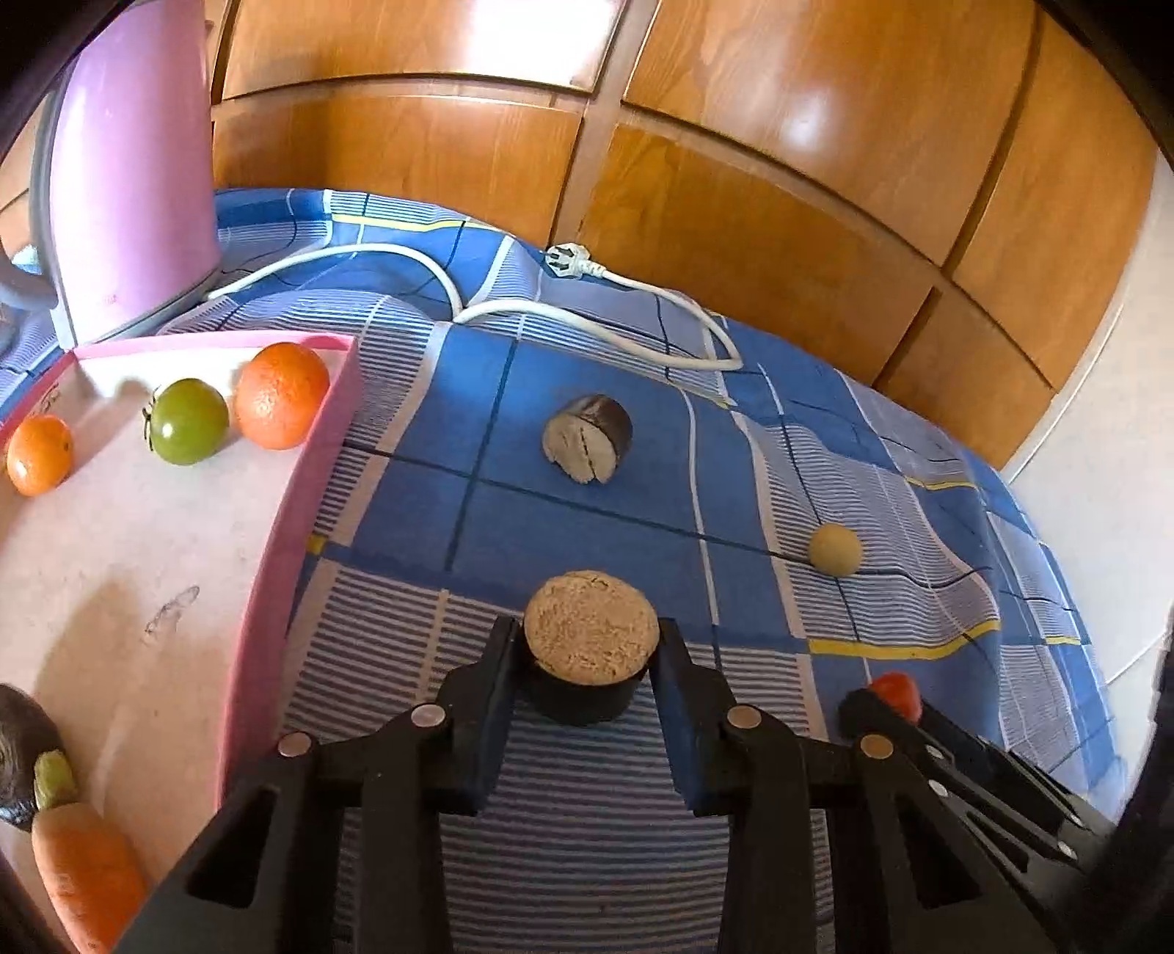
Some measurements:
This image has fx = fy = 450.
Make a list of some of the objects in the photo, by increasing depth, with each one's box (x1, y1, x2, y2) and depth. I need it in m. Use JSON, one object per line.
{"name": "dark cut cylindrical piece", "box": [524, 571, 659, 726], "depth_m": 0.105}
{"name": "orange round fruit", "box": [233, 342, 329, 450], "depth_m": 0.120}
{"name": "dark purple eggplant", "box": [542, 394, 632, 484], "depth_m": 0.170}
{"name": "small beige ball", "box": [808, 523, 864, 577], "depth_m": 0.184}
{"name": "blue plaid tablecloth", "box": [164, 190, 1123, 952], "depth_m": 0.205}
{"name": "white power cord", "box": [206, 243, 743, 371], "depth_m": 0.334}

